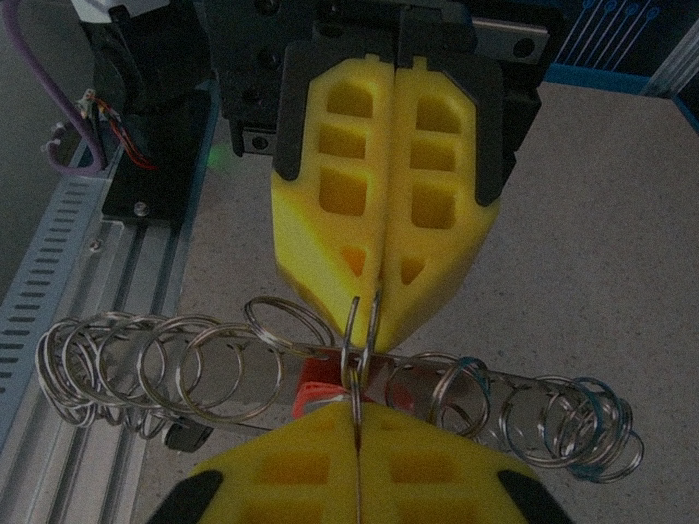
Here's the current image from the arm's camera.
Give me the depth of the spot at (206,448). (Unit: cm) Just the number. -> 29.8
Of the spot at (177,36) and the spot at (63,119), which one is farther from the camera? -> spot at (63,119)
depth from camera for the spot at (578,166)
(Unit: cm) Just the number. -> 55.5
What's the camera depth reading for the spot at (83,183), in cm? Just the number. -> 40.6
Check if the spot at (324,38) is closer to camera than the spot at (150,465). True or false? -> True
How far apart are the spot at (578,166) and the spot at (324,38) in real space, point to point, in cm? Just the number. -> 54.5
